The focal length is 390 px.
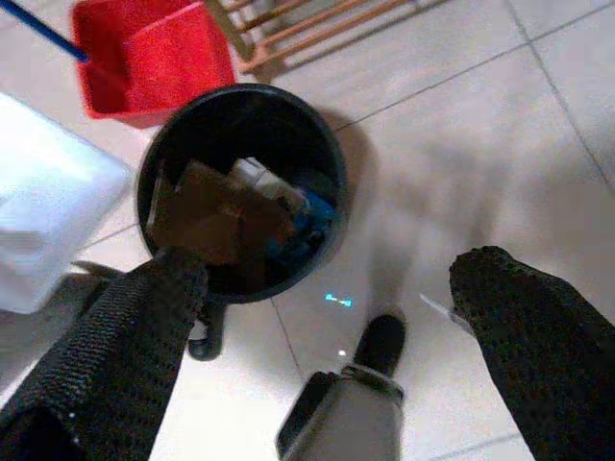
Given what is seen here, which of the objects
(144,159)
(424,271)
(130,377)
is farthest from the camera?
(424,271)

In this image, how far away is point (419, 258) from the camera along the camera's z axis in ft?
2.060

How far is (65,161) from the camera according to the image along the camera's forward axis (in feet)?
0.837

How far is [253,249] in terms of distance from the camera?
0.577 metres

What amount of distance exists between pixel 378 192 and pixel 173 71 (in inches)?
18.02

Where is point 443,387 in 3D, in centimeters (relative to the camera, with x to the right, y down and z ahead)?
(20.9, 24.7, 59.5)

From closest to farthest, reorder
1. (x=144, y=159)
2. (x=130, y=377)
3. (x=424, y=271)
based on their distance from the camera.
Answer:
(x=130, y=377) → (x=144, y=159) → (x=424, y=271)

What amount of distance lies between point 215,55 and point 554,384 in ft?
2.528

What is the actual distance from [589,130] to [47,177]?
70.0cm

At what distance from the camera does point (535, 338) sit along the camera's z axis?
0.070 meters

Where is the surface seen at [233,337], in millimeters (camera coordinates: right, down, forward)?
(-125, 187, 654)

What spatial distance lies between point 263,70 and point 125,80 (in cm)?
27.1

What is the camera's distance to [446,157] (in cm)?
64.5

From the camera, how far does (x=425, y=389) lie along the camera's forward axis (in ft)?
1.977

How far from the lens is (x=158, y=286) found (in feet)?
0.253

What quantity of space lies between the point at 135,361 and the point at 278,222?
507mm

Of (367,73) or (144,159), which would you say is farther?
(367,73)

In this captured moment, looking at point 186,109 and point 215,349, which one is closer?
point 186,109

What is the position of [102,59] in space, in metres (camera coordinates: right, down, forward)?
(-0.375, -0.306, 0.709)

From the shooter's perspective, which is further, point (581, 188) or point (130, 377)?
point (581, 188)

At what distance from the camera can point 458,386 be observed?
58.8cm

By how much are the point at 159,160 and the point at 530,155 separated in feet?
1.826

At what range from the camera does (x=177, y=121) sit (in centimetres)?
49.2
